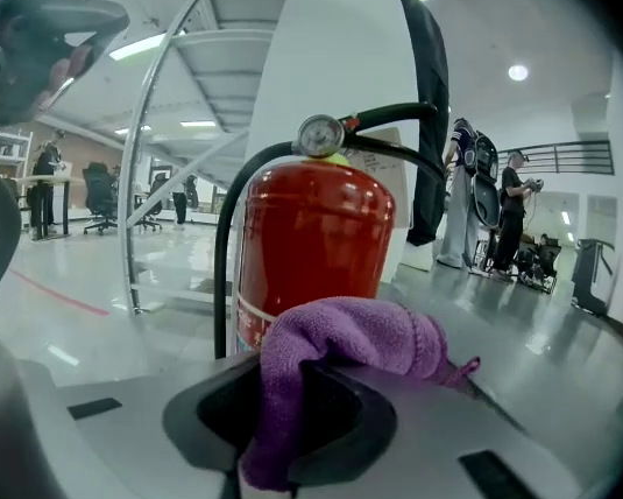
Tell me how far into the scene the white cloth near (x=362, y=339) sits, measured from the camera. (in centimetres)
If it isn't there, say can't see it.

can't see it

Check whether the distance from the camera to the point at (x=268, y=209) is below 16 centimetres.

Yep.

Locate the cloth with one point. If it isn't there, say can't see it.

(x=348, y=337)

